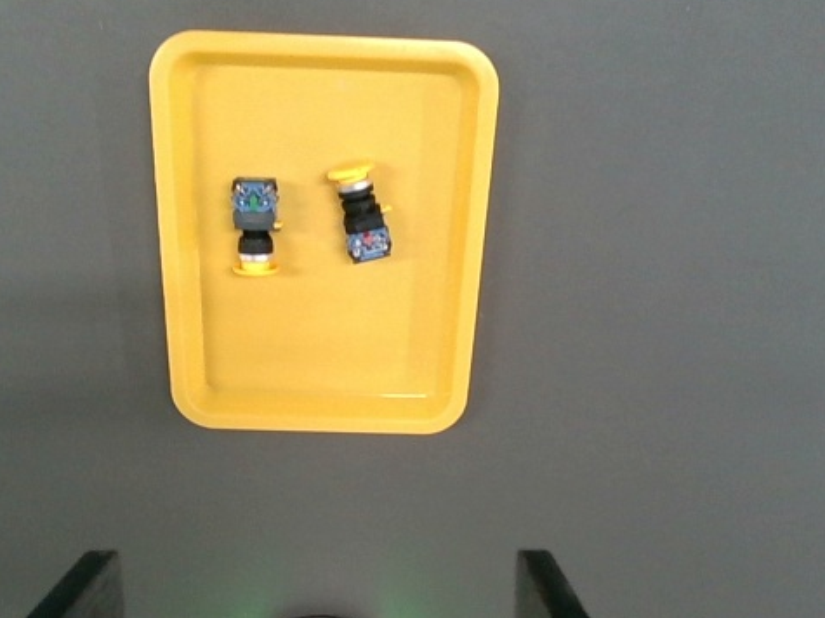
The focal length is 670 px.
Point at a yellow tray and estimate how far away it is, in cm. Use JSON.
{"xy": [323, 344], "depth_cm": 61.8}
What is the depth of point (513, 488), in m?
0.68
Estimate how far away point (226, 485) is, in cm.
67.3
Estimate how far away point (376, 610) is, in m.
0.73
